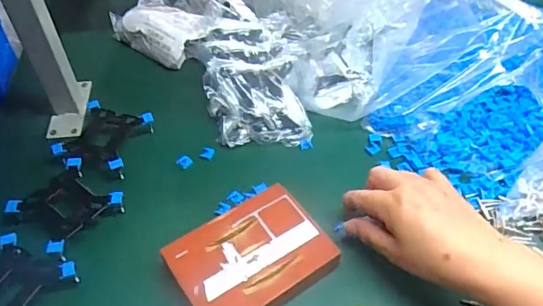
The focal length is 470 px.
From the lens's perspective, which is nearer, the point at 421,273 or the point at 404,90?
the point at 421,273

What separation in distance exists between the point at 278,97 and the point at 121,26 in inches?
11.11

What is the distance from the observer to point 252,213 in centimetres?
47.2

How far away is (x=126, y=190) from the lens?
20.37 inches

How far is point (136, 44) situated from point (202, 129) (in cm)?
20.1

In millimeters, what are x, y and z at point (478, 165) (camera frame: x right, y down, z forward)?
(235, 14, 537)

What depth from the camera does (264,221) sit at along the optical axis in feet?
1.521

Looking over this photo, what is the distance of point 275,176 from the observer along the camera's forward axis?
55.0cm

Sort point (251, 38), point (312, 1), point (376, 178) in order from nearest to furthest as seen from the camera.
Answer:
point (376, 178), point (251, 38), point (312, 1)

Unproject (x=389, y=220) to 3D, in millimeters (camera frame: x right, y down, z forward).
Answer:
(101, 58, 407)

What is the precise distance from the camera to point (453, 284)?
1.226ft

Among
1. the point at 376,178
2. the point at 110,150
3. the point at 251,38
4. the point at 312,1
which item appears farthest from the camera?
the point at 312,1

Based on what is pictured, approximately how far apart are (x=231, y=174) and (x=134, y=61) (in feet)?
0.842

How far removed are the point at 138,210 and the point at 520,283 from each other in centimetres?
36.7

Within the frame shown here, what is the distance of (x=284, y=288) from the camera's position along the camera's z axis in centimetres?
42.3

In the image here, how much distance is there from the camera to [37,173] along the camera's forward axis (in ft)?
1.713

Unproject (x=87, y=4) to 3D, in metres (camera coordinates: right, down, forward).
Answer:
(-0.301, -0.242, 0.772)

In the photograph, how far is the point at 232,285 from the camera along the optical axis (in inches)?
16.52

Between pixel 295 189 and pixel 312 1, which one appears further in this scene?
pixel 312 1

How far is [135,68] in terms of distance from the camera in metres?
0.673

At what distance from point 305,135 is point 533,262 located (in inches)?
10.83

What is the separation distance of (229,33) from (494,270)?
41.4 centimetres

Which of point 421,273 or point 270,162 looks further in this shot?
point 270,162
